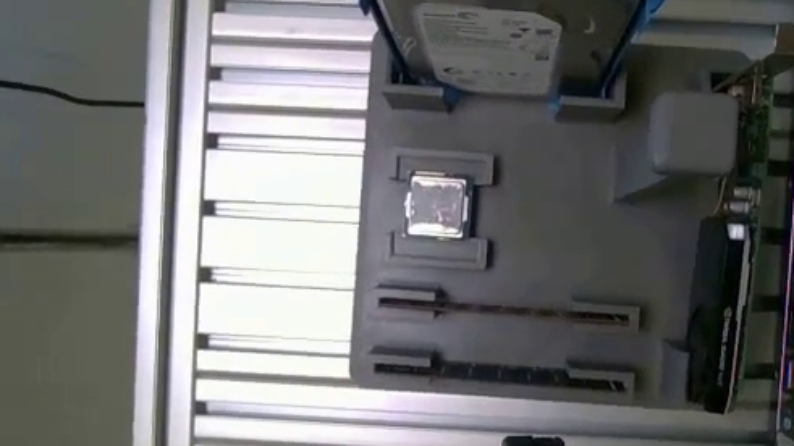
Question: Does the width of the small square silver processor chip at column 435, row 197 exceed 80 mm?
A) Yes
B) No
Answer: B

